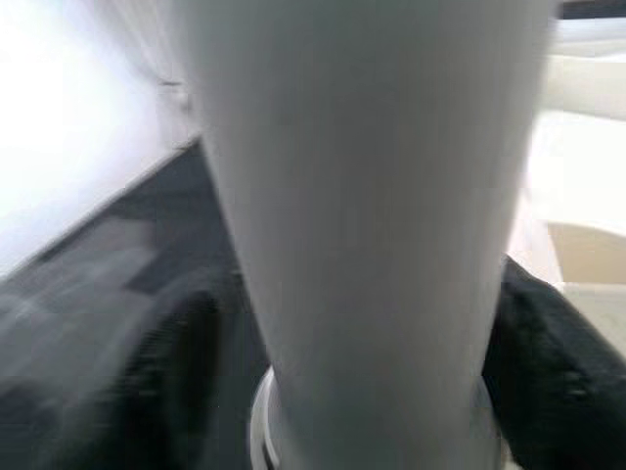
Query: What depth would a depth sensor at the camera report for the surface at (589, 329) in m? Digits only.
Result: 0.063
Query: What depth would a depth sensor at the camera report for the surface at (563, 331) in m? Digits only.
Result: 0.062
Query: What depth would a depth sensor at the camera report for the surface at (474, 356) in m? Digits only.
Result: 0.068
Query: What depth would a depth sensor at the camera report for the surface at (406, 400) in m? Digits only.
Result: 0.065
